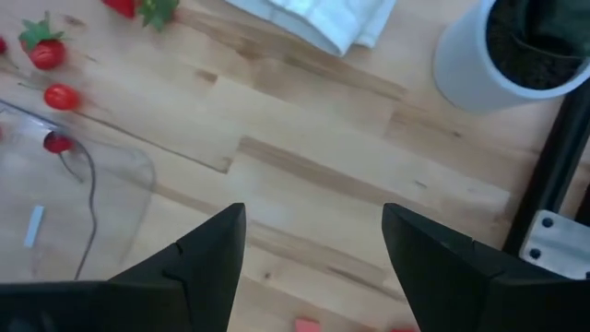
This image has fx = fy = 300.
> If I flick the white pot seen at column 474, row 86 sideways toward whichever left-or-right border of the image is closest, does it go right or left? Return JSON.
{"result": "right"}
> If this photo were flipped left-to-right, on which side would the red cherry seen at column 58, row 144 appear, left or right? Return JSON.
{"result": "right"}
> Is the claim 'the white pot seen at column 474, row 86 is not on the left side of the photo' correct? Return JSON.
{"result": "yes"}
